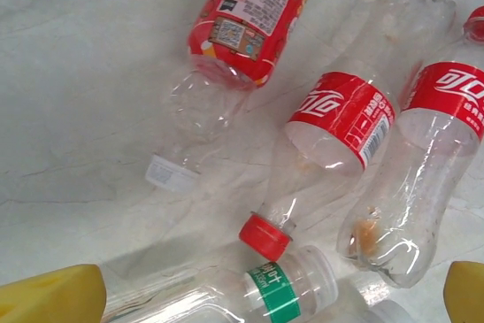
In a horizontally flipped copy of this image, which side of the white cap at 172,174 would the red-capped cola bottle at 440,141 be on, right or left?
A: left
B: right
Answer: A
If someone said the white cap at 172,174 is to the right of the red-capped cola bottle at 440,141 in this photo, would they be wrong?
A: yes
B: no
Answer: A
